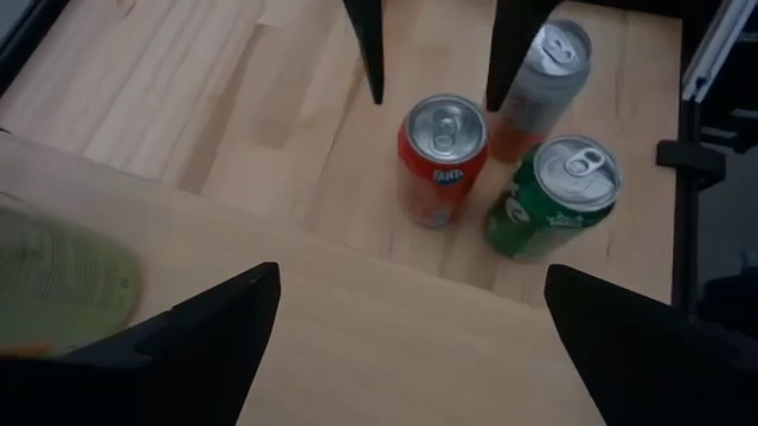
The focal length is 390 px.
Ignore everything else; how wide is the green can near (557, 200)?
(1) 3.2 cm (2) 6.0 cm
2
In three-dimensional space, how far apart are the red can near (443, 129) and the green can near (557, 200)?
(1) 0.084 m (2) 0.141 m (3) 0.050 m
1
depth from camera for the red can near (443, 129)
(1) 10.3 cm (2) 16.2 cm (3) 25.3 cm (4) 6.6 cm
3
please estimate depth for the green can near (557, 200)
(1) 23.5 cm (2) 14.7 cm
1
